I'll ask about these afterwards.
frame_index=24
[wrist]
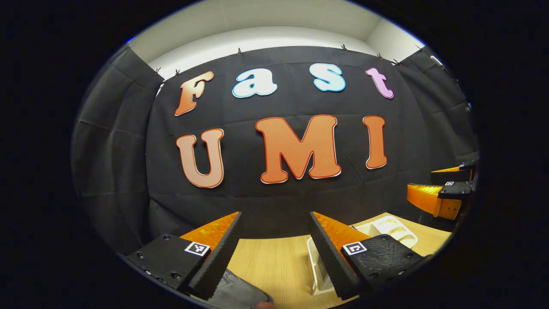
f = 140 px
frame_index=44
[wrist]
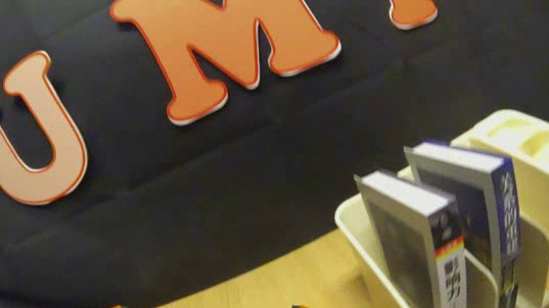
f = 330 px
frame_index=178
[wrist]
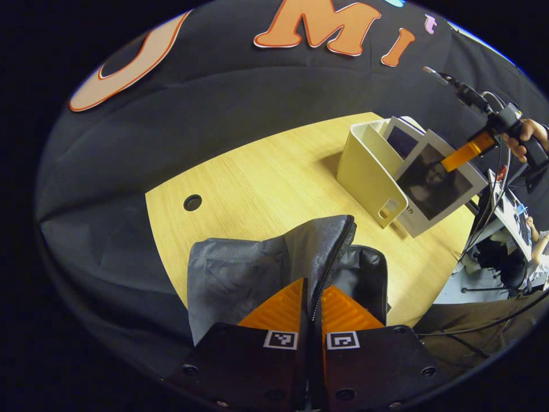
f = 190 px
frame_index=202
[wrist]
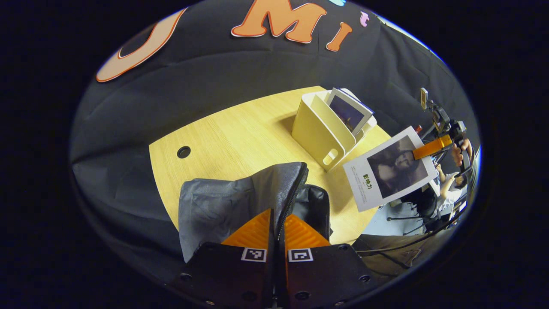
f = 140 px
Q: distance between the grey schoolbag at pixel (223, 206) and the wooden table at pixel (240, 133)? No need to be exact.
The Euclidean distance from the grey schoolbag at pixel (223, 206) to the wooden table at pixel (240, 133) measures 32cm.
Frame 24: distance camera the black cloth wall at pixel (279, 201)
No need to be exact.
The black cloth wall at pixel (279, 201) lies at roughly 63cm from the camera.
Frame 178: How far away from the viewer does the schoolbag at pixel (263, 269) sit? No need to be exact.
The z-distance from the camera to the schoolbag at pixel (263, 269) is 35cm.
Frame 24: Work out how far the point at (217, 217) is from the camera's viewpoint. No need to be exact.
The distance between the lens and the point at (217, 217) is 65cm.
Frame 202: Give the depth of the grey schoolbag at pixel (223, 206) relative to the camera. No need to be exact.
The distance between the lens and the grey schoolbag at pixel (223, 206) is 32cm.
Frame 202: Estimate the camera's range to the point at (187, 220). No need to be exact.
By my estimate, the point at (187, 220) is 27cm from the camera.
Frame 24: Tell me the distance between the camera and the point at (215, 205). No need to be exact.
The z-distance from the camera to the point at (215, 205) is 65cm.
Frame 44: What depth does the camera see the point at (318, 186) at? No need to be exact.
The estimated depth of the point at (318, 186) from the camera is 71cm.
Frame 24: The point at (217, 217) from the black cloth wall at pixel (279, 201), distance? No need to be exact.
Measured in 3D, the distance from the point at (217, 217) to the black cloth wall at pixel (279, 201) is 37cm.
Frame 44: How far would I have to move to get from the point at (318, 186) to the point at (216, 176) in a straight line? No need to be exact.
In the real scene, the point at (318, 186) and the point at (216, 176) are separated by 22cm, point to point.
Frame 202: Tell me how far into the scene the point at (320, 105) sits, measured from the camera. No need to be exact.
In camera coordinates, the point at (320, 105) has a depth of 44cm.
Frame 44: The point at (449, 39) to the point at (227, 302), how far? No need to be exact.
In the real scene, the point at (449, 39) and the point at (227, 302) are separated by 87cm, point to point.
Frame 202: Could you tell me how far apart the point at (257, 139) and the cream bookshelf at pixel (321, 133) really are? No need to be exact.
A string stretched from the point at (257, 139) to the cream bookshelf at pixel (321, 133) would measure 24cm.
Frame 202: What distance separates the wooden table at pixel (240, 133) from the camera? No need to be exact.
The z-distance from the camera to the wooden table at pixel (240, 133) is 51cm.
